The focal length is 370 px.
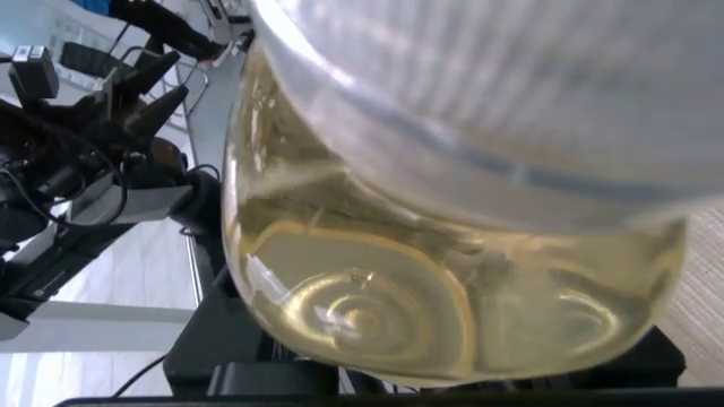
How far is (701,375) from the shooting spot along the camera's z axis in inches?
10.61

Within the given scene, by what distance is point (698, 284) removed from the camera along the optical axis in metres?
0.29
